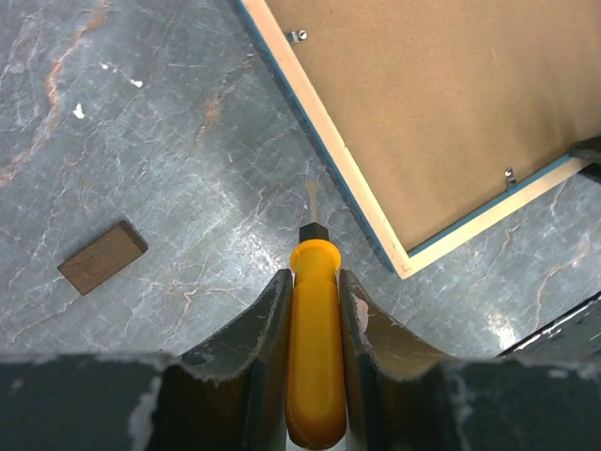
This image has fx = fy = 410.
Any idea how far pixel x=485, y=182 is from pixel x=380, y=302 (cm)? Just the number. 14.0
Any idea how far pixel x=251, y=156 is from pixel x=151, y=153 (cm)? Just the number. 7.6
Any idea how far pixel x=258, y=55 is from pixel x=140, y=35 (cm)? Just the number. 8.5
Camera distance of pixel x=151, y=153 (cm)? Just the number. 31.8
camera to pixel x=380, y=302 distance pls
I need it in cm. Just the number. 36.6
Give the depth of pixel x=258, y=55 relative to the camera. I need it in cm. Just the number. 30.9
